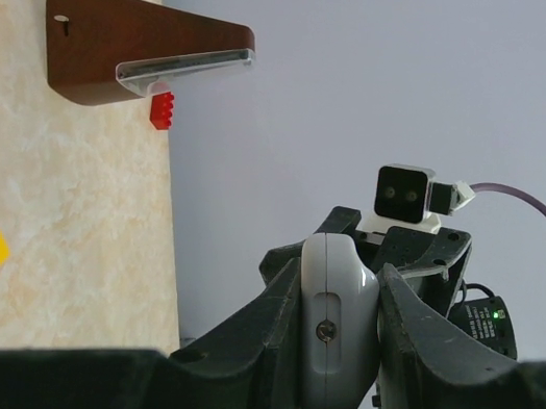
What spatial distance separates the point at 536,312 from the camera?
80.0 cm

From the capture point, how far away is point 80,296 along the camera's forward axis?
0.534 m

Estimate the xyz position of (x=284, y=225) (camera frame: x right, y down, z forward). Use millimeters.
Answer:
(25, 39, 850)

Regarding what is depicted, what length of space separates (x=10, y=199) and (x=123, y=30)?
19.6 centimetres

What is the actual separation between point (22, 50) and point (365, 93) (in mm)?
543

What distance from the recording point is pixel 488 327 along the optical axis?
31.8cm

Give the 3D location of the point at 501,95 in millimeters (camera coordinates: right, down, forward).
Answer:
(425, -204, 787)

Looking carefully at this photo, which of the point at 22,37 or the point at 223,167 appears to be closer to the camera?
the point at 22,37

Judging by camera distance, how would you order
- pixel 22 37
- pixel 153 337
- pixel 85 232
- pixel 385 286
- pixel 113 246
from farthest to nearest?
pixel 153 337, pixel 113 246, pixel 85 232, pixel 22 37, pixel 385 286

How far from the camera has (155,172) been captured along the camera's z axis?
754mm

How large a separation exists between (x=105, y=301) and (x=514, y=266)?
69.7 cm

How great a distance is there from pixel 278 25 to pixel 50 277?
579 mm

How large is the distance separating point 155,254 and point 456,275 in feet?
1.825

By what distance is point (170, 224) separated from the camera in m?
0.808

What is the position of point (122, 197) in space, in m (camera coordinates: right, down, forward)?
(-0.198, -0.009, 0.638)

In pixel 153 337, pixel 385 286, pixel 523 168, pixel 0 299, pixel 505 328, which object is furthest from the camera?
pixel 523 168

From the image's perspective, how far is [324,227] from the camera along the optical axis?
1.027 feet

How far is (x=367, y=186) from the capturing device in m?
0.826

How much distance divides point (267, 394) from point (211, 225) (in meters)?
0.808

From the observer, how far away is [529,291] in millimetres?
799

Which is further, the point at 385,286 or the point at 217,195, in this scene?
the point at 217,195

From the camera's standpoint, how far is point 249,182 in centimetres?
85.3

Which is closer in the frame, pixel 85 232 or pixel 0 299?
pixel 0 299
